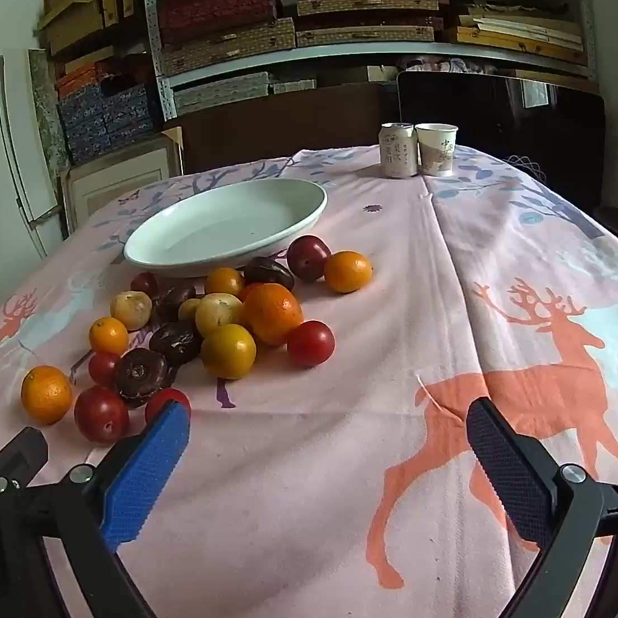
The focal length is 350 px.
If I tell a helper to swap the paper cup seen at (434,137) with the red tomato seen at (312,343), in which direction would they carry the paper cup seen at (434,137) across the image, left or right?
left
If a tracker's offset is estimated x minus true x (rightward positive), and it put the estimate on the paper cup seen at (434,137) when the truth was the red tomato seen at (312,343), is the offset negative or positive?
positive
